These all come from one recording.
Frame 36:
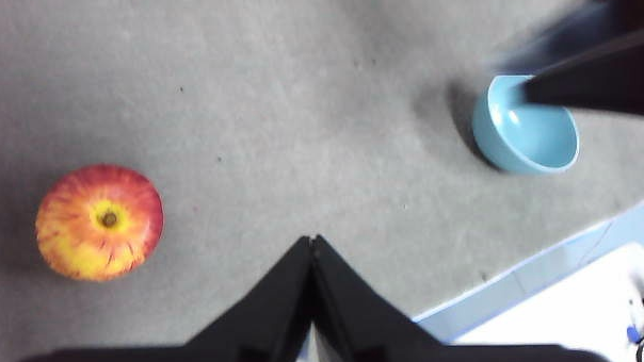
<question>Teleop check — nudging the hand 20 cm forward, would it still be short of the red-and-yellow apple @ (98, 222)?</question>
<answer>no</answer>
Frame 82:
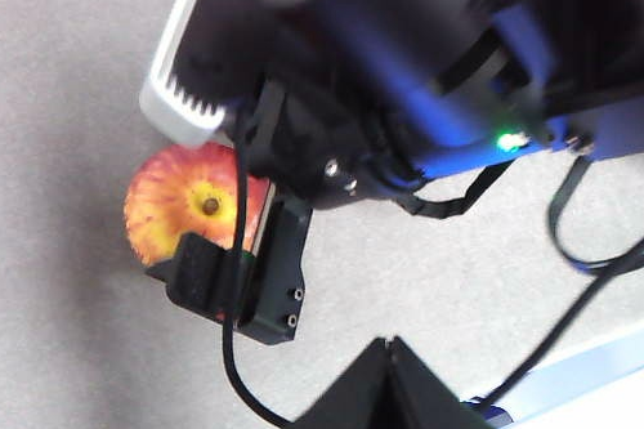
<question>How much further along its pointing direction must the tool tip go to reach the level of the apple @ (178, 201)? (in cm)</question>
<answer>That'd be 16.9 cm.</answer>
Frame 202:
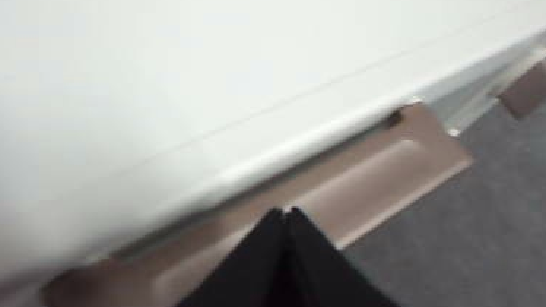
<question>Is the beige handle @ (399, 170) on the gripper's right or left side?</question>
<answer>The beige handle @ (399, 170)? right.</answer>
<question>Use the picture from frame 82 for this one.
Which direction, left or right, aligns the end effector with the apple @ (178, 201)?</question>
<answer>Going by the photo, left.</answer>
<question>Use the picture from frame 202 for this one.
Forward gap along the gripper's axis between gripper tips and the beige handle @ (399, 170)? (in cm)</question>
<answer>Something like 7.8 cm.</answer>
